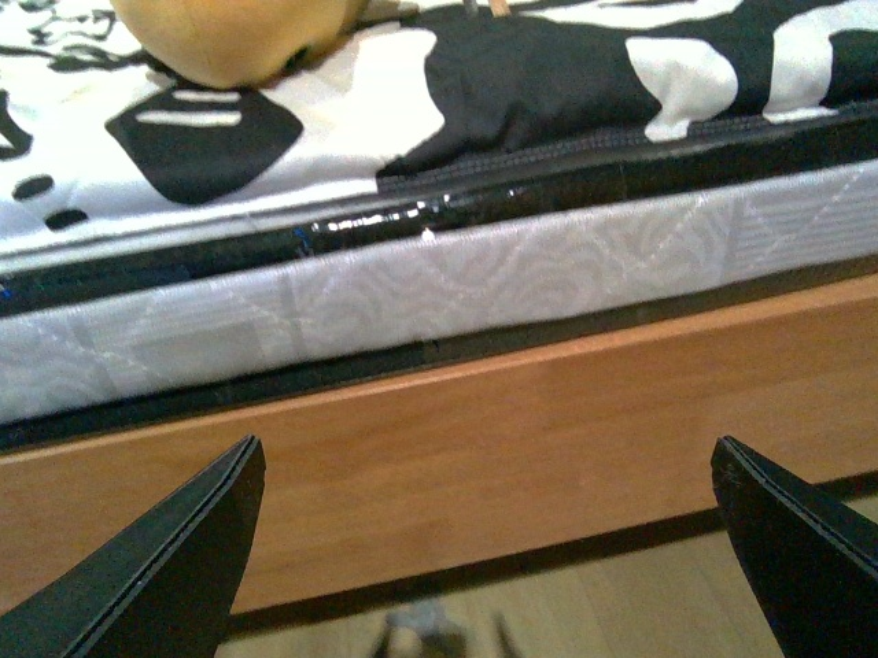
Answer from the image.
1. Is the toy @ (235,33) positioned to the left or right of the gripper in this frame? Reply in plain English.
To bring the tool in line with the toy @ (235,33), nudge it left.
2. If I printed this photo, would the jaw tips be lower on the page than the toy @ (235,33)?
Yes.
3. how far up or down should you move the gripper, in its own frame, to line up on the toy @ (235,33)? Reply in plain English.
The up/down offset of the toy @ (235,33) from the tool axis, in the gripper's own frame, is 6.6 cm up.
